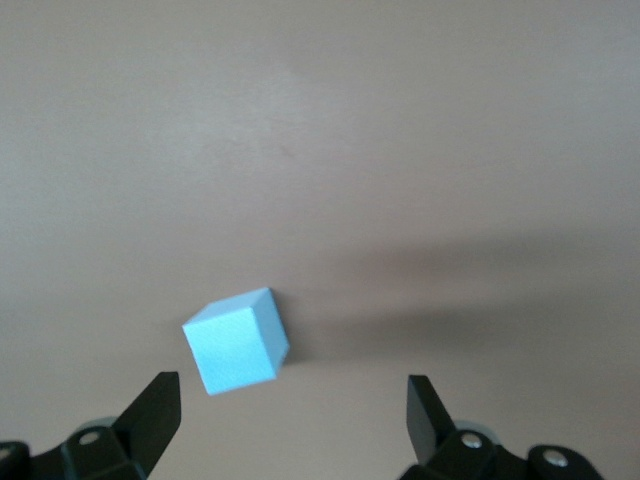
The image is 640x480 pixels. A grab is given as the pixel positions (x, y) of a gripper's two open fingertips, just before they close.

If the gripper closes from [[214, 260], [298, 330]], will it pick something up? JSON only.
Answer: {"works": false, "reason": "slips"}

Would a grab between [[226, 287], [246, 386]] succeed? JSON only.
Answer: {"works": true}

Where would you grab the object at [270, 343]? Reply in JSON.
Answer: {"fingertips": [[194, 308], [286, 363]]}

